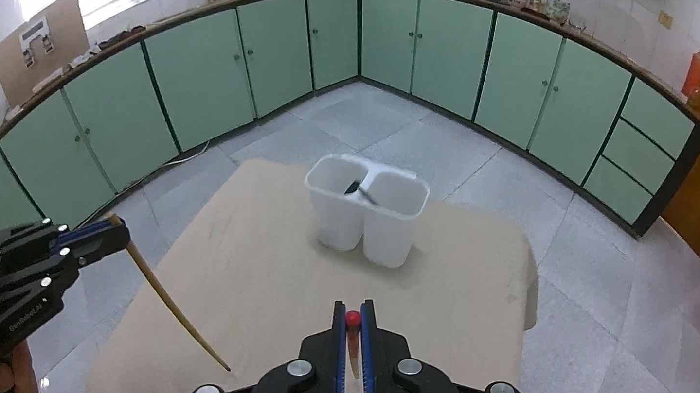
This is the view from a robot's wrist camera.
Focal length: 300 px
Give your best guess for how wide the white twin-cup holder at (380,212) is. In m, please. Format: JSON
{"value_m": 0.136}
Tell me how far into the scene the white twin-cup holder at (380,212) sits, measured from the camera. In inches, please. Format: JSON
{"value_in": 13.6}
